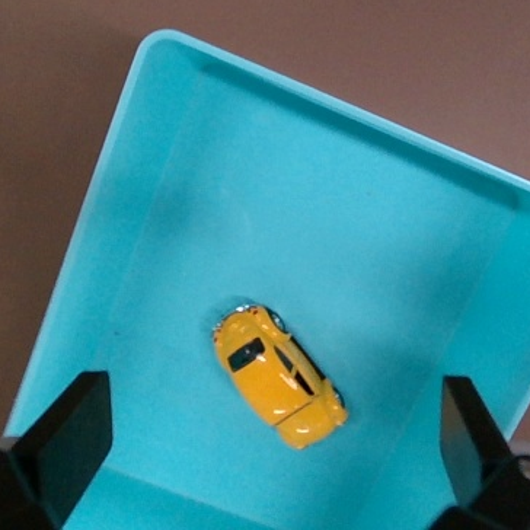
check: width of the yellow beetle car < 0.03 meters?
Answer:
No.
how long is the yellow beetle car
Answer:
Approx. 0.102 meters.
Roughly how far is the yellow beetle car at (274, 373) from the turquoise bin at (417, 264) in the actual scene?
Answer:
Approx. 0.116 meters.
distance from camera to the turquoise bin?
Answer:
Approx. 0.373 meters.
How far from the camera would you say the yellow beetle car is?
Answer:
Approx. 0.354 meters.
